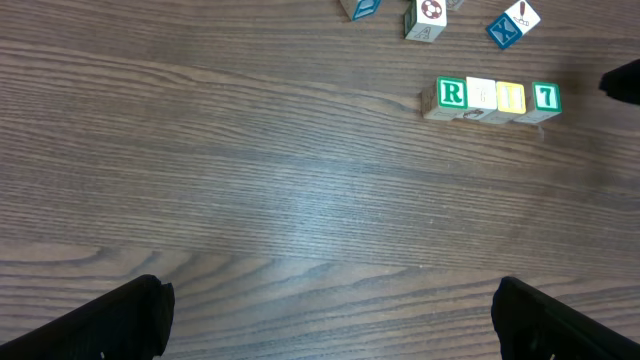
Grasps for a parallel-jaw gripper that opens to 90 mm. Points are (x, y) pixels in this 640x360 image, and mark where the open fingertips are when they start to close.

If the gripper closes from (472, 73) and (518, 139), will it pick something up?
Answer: Yes

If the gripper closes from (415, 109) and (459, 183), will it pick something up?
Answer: No

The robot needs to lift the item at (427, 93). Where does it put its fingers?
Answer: [[478, 75], [485, 138]]

